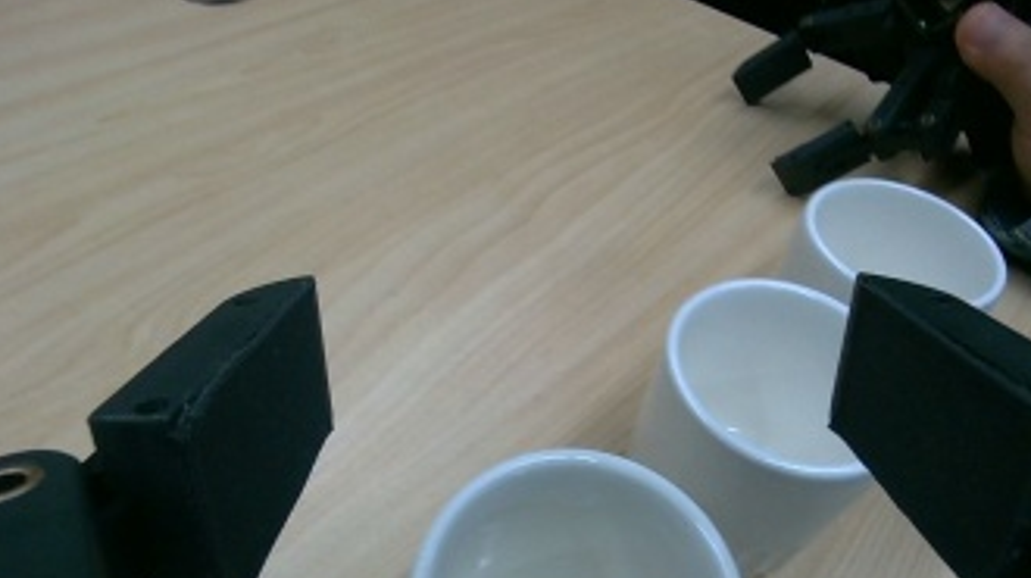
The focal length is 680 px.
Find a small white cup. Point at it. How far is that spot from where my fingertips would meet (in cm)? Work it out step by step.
Where the fingertips would meet: at (573, 314), depth ≈ 10.8 cm
Small white cup: at (885, 229), depth ≈ 23.0 cm
Forward = object depth − fingertip depth = 23.0 − 10.8 = 12.2 cm
Right of the fingertips ≈ 11.2 cm
Down from the fingertips ≈ -3.4 cm
Total distance = √(forward² + right² + down²) = √(12.2² + 11.2² + (-3.4)²) = 16.9 cm
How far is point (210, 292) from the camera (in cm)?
26.0
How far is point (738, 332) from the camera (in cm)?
19.1
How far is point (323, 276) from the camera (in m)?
0.270
